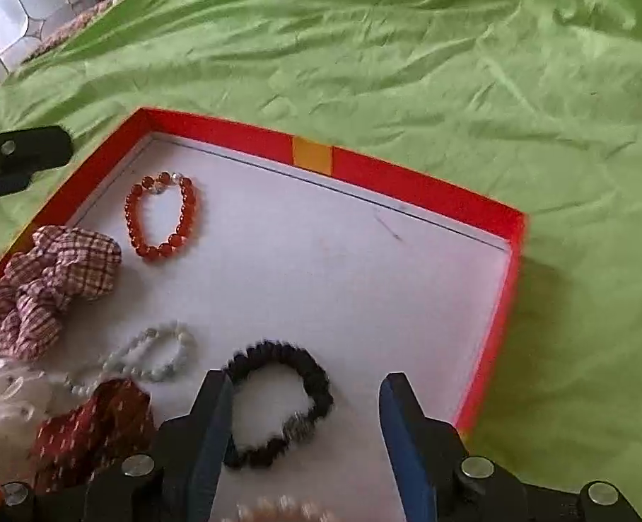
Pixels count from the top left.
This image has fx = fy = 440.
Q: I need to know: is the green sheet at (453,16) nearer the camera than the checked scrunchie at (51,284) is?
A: No
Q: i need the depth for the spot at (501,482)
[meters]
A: The z-distance from the camera to the spot at (501,482) is 0.066 m.
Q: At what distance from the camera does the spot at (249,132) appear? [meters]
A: The estimated depth of the spot at (249,132) from the camera is 0.255 m.
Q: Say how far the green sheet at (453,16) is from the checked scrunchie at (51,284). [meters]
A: The straight-line distance between the green sheet at (453,16) and the checked scrunchie at (51,284) is 0.403 m.
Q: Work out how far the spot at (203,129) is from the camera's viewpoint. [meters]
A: In camera coordinates, the spot at (203,129) has a depth of 0.271 m.
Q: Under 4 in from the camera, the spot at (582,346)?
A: No
